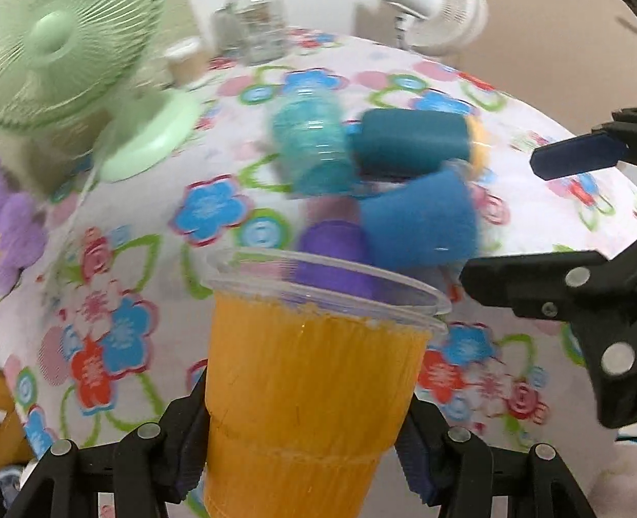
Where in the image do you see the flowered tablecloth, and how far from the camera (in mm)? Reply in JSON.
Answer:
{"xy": [134, 248], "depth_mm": 273}

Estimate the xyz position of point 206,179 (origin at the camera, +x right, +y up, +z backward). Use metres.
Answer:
(-0.113, 0.083, -0.302)

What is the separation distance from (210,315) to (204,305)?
0.01m

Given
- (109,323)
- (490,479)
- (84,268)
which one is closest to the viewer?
(490,479)

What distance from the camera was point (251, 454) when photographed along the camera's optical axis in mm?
67

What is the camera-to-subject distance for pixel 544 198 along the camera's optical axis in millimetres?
256

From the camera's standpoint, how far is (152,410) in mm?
199

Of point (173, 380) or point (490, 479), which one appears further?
point (173, 380)

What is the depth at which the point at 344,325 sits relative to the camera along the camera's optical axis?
6.9 centimetres

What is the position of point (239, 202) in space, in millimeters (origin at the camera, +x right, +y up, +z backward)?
(-72, 53, -282)

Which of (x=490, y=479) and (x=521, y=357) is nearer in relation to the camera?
(x=490, y=479)

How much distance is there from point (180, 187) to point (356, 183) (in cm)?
18.0

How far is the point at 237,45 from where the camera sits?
0.40 m

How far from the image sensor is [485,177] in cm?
27.1

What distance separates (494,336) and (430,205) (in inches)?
4.29

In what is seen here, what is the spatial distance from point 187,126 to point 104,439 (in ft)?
1.16

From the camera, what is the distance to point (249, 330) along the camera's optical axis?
0.07 metres

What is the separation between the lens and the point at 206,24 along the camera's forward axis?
1.340 ft
